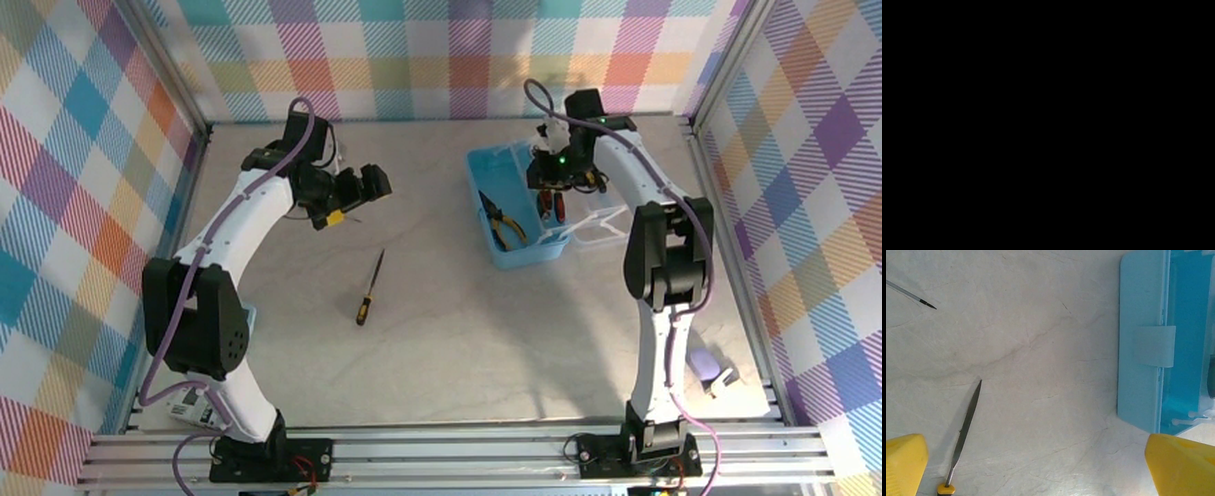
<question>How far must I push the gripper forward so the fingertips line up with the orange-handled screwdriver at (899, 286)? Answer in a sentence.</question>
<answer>The gripper's remaining advance to be level with the orange-handled screwdriver at (899, 286) is 12.7 cm.</answer>
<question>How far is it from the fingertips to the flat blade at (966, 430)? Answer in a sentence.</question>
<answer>The flat blade at (966, 430) sits 15.8 cm from the gripper's fingertips.</answer>
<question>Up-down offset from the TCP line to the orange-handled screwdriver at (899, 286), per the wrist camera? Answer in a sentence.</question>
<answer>Aligning the fingers with the orange-handled screwdriver at (899, 286), as seen in the wrist camera, takes a vertical move of 5.2 cm up.</answer>
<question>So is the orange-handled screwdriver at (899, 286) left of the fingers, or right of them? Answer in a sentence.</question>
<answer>From the hand's current position, the orange-handled screwdriver at (899, 286) is to the left.</answer>
